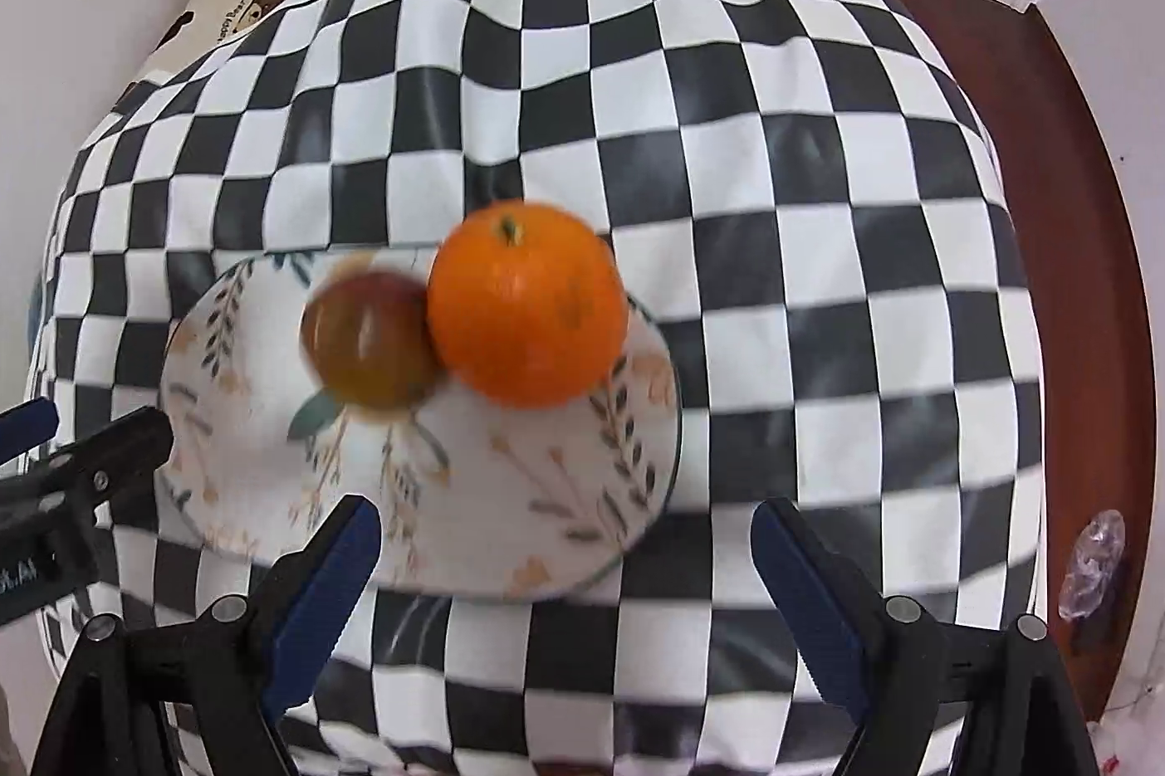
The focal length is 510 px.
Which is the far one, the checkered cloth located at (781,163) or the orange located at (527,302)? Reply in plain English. Of the checkered cloth located at (781,163) and the orange located at (527,302), the more distant from the viewpoint is the checkered cloth.
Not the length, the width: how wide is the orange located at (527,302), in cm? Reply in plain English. Measured across, the orange located at (527,302) comes to 7.0 centimeters.
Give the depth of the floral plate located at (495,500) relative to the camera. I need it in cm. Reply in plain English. The distance from the camera to the floral plate located at (495,500) is 21.9 centimeters.
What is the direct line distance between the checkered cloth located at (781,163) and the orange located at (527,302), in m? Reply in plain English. The distance from the checkered cloth located at (781,163) to the orange located at (527,302) is 0.128 meters.
